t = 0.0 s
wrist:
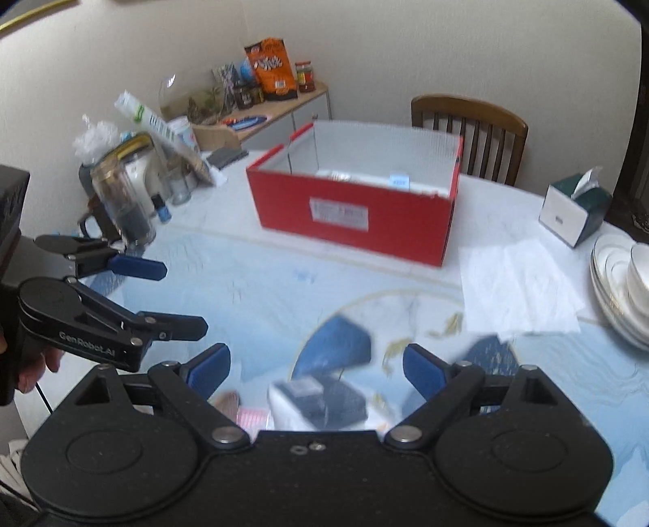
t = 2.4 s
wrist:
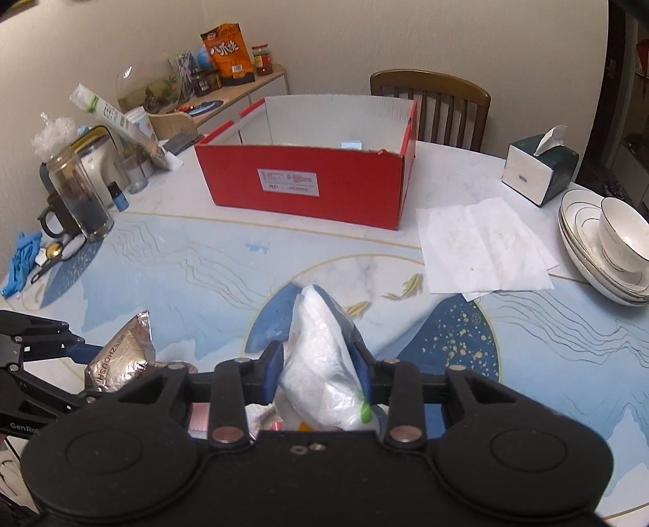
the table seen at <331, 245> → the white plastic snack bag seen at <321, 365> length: 0.26 m
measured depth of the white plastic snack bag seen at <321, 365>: 0.12 m
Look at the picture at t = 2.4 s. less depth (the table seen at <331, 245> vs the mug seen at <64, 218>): The table
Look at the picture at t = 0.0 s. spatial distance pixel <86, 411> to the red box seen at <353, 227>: 0.36 m
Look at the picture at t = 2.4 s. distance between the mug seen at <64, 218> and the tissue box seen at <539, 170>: 0.85 m
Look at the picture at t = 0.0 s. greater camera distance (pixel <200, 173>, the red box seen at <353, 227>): Pixel <200, 173>
